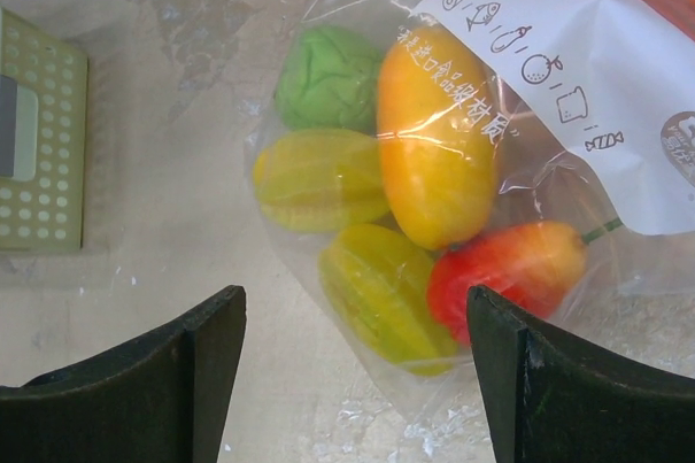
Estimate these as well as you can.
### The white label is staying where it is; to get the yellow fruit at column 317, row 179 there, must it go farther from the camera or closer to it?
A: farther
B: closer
B

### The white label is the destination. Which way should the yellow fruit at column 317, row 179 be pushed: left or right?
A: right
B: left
A

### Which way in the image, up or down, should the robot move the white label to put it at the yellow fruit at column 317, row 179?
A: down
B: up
A

